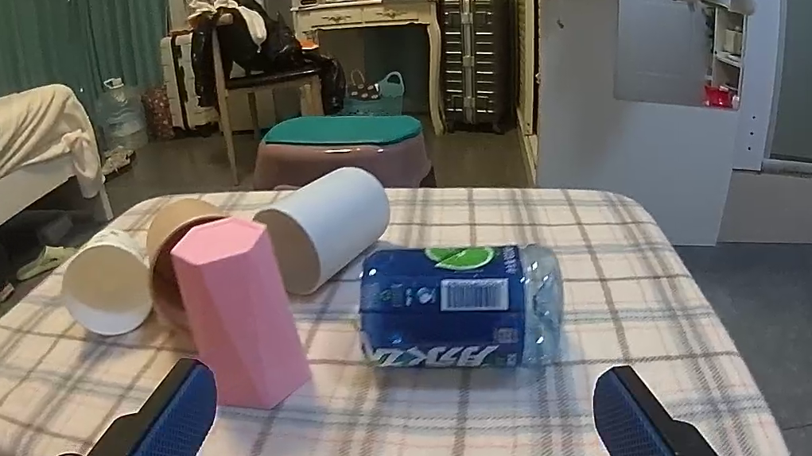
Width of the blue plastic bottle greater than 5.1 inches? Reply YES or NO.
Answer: NO
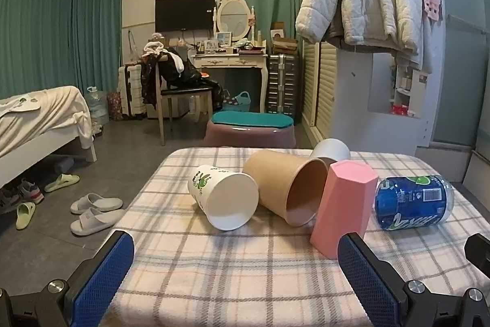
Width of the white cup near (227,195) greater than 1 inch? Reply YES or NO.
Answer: YES
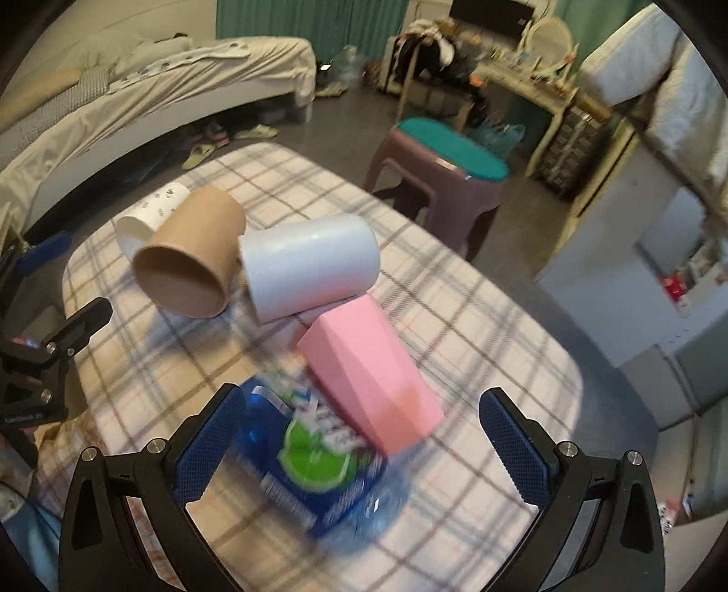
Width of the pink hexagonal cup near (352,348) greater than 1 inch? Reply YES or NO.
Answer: YES
